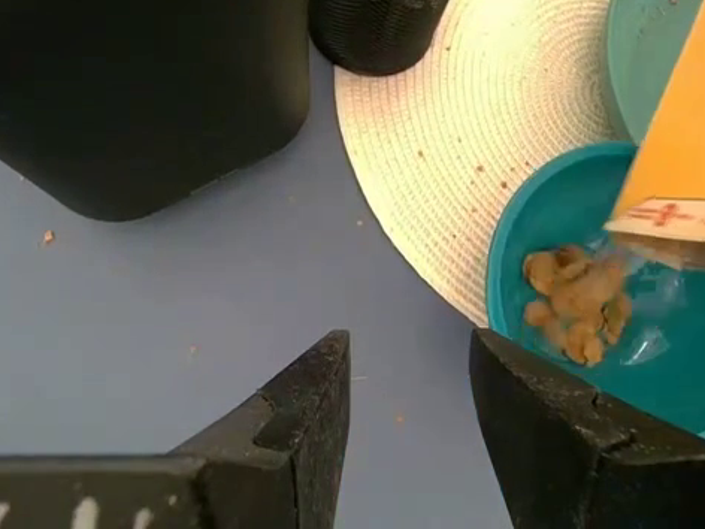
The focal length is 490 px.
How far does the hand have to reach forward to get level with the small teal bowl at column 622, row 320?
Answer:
14.6 cm
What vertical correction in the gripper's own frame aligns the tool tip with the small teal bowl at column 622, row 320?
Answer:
6.5 cm down
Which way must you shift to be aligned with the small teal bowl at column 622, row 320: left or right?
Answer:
Right
